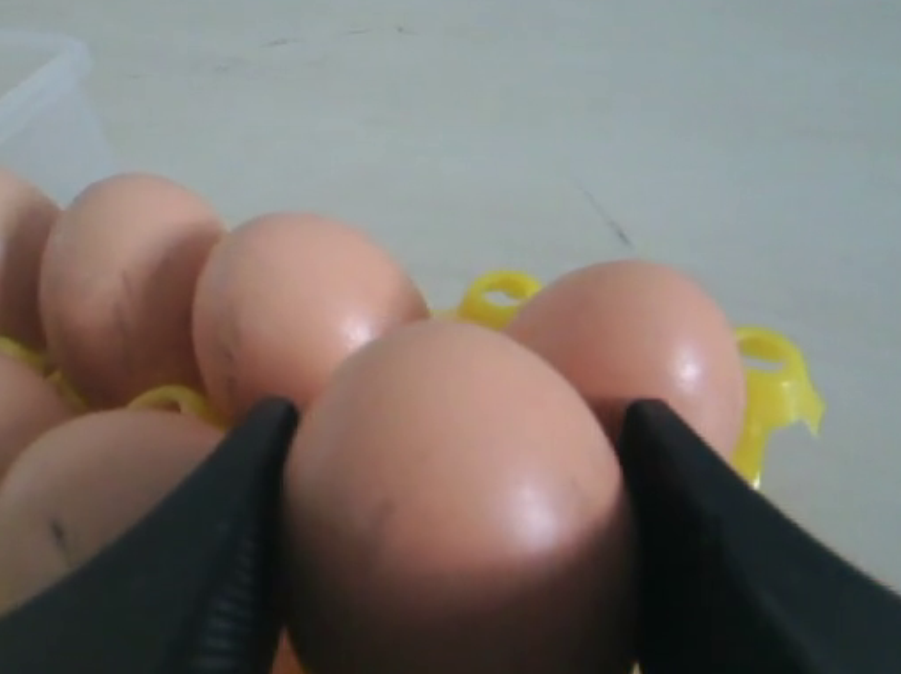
Depth-wise, along the approach, the yellow tray @ [774, 381] lies in front of the fingers by 0.030m.
The separation between the fingertips and the held egg @ [454, 552] measures 0.037m.
For the fingers to line up with the yellow tray @ [774, 381], the hand should shift 0.054m right.
